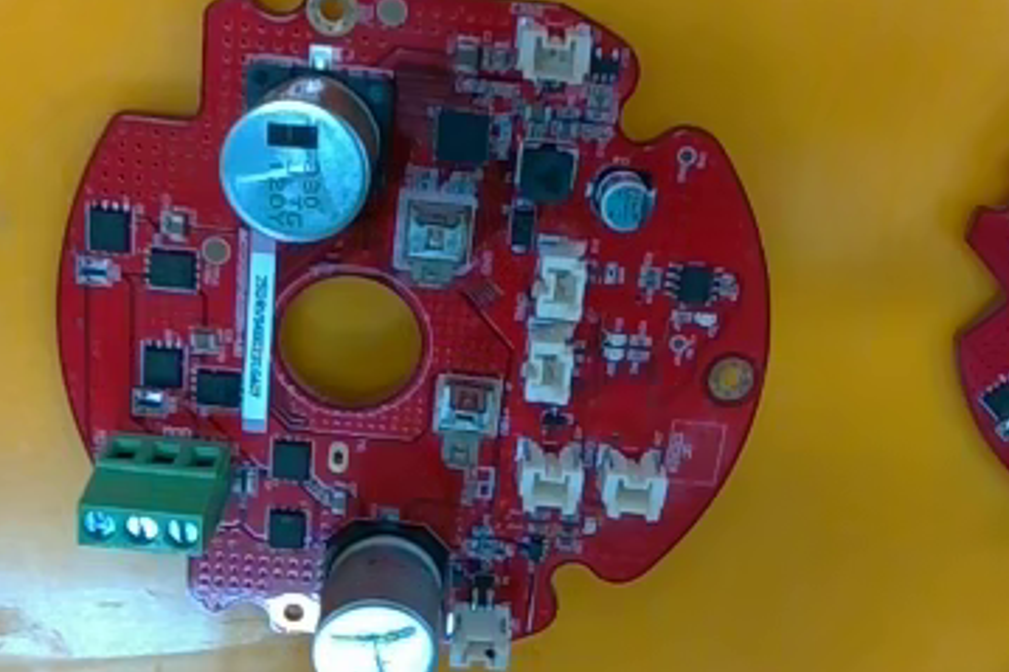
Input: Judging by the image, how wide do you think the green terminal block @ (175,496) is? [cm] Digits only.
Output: 1.7
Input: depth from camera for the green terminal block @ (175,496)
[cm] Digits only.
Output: 13.6
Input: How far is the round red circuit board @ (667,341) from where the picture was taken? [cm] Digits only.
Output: 14.4
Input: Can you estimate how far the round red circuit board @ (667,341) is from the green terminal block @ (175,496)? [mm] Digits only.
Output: 65
